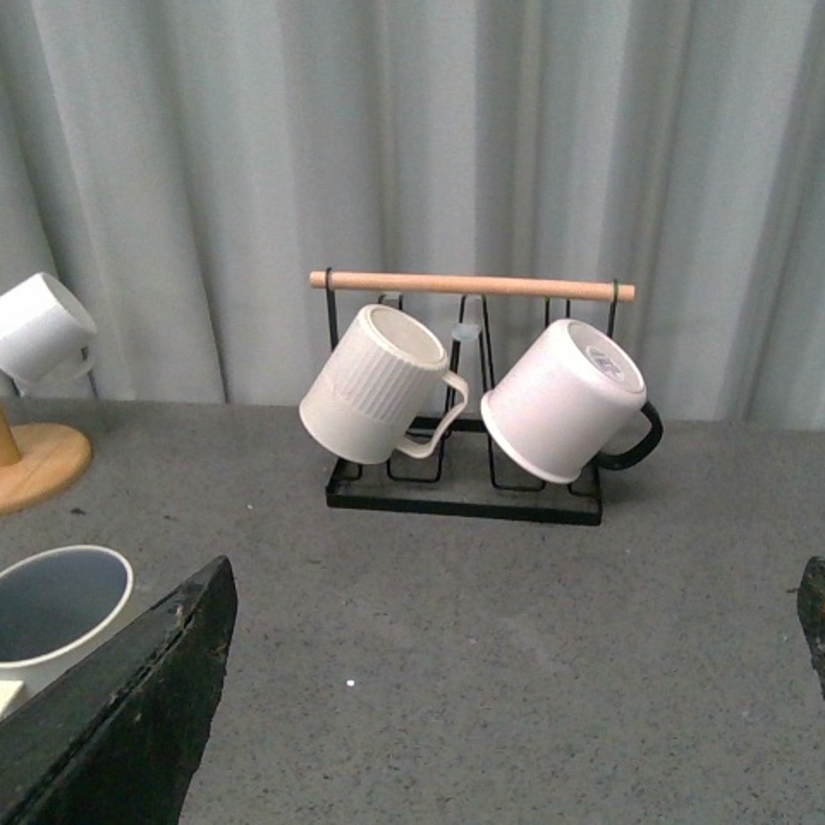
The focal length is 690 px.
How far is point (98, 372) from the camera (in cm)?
71.8
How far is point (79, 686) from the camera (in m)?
0.071
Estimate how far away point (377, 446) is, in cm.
51.8
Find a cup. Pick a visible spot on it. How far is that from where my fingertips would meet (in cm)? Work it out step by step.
Where the fingertips would meet: at (501, 574), depth: about 10.0 cm
Cup: at (384, 370), depth: about 48.0 cm
Ahead = object depth - fingertip depth = 48.0 - 10.0 = 38.0 cm
Right of the fingertips: about -5.3 cm
Down from the fingertips: about -5.8 cm
Total distance = sqrt(ahead^2 + right^2 + down^2) = sqrt(38.0^2 + (-5.3)^2 + (-5.8)^2) = 38.8 cm
